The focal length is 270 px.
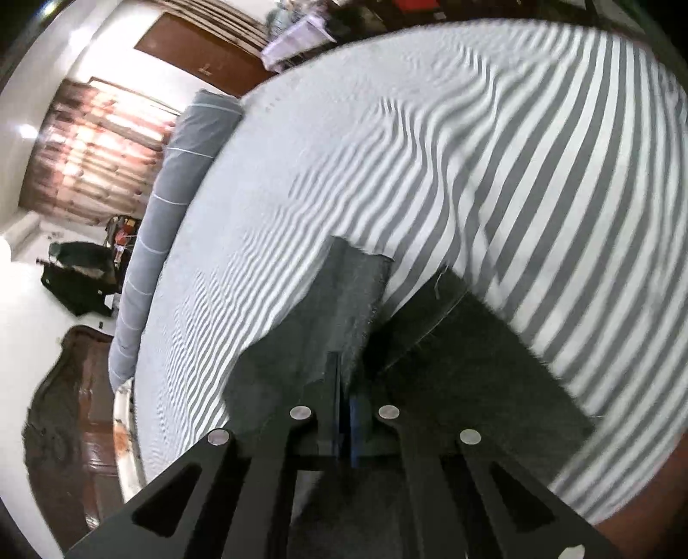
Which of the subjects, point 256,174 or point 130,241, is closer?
point 256,174

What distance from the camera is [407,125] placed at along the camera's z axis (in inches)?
7.73

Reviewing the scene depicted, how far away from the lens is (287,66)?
1959mm

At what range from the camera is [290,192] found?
29.5 centimetres

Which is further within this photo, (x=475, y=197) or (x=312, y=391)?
(x=475, y=197)

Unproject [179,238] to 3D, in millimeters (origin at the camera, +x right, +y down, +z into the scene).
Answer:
(-553, -182, 761)

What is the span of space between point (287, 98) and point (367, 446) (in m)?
0.65

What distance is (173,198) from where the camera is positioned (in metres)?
0.77

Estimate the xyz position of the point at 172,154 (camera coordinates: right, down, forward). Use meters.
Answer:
(-0.623, -0.504, 0.723)

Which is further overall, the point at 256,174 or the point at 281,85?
the point at 281,85

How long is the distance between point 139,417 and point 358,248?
3.506ft

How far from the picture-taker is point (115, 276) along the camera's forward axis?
1.86m

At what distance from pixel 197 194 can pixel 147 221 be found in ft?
0.80

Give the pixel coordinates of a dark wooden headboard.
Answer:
(73,413)

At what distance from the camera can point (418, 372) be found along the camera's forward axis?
0.442 ft

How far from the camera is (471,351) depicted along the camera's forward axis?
0.393 ft

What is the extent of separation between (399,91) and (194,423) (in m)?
0.51

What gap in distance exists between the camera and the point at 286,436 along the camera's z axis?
0.07m
